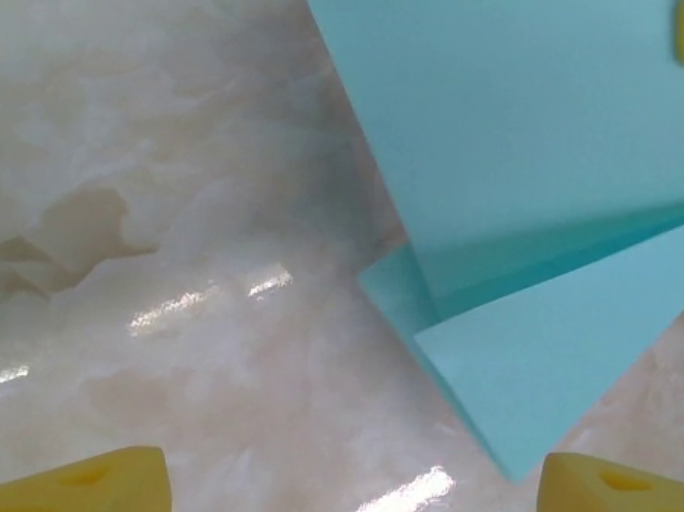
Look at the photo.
**Question:** Distance of the light turquoise paper plane near (497, 23) from the gripper fingertips, in inches? Just the number.
**Answer:** 3.5

